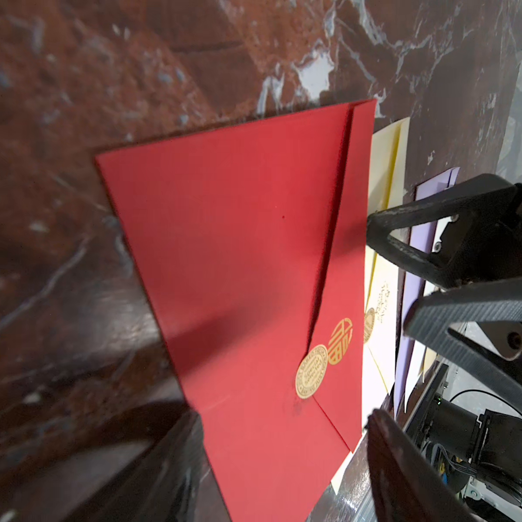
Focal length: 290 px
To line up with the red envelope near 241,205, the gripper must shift left.
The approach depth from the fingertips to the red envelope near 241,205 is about 2.7 cm.
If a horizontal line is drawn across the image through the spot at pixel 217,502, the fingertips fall above it.
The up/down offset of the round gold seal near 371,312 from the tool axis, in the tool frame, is 3.1 cm down.
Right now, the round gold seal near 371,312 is 11.9 cm from the gripper tips.
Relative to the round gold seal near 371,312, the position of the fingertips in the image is lower.
